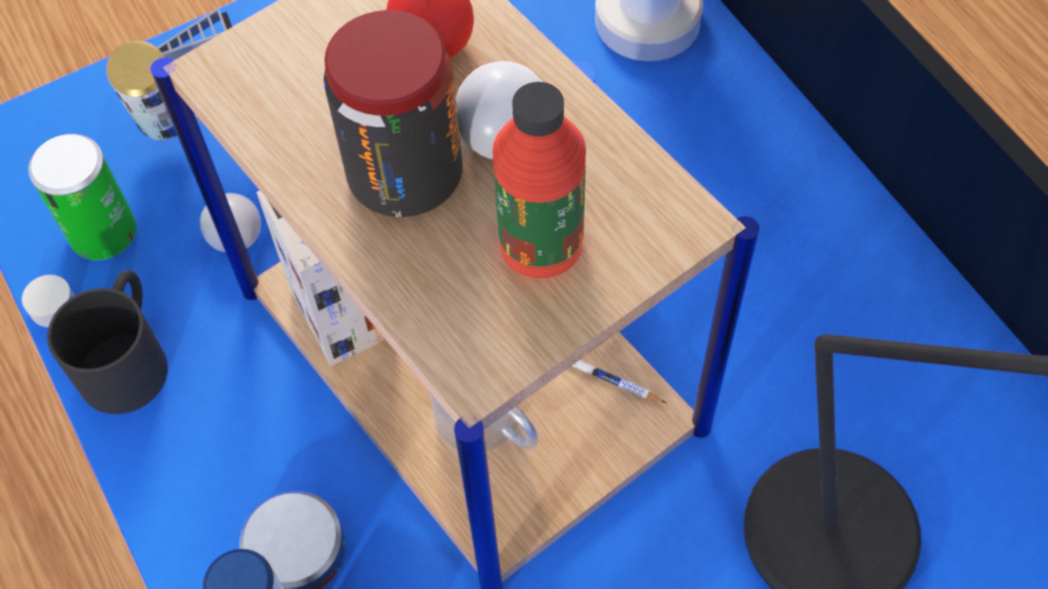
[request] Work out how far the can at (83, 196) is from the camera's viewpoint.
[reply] roughly 120.9 centimetres
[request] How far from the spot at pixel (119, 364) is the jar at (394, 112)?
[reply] roughly 45.8 centimetres
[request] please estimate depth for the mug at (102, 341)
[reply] roughly 125.2 centimetres
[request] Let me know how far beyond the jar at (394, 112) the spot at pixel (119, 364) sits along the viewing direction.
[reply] roughly 33.2 centimetres
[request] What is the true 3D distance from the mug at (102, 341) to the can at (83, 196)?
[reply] roughly 13.8 centimetres
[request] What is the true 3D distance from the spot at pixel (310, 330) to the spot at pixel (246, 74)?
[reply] roughly 31.8 centimetres
